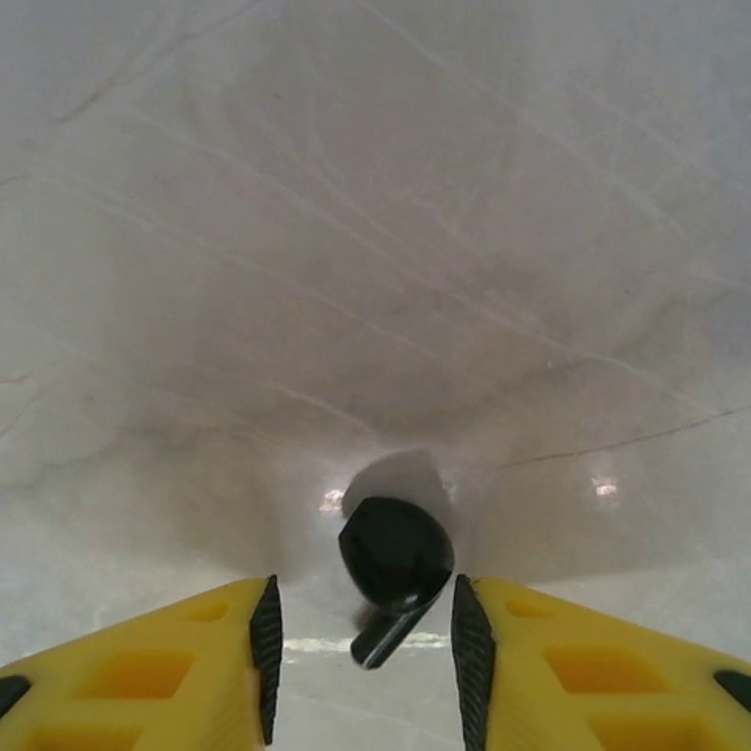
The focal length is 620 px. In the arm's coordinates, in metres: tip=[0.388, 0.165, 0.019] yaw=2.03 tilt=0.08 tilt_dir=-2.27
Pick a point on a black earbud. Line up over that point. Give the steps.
Black earbud: at (395, 554)
Where the gripper would land: (365, 609)
Offset right in the picture ≈ 0.004 m
Offset up in the picture ≈ 0.010 m
Picture right, in the arm's axes = (cos(yaw), sin(yaw)) = (cos(2.03), sin(2.03)) = (-0.443, 0.896)
Picture up, in the arm's axes = (-sin(yaw), cos(yaw)) = (-0.896, -0.443)
Move = offset right * picture right + offset up * picture up = 0.004 * (-0.443, 0.896) + 0.010 * (-0.896, -0.443) = (-0.011, -0.001) m
Target = tip + move = (0.388, 0.165) + (-0.011, -0.001) = (0.377, 0.164) m
Distance to move = sqrt((-0.011)^2 + (-0.001)^2) = 0.011 m
Lined up to begin with (within 0.02 m)? 0.011 < 0.02, so yes
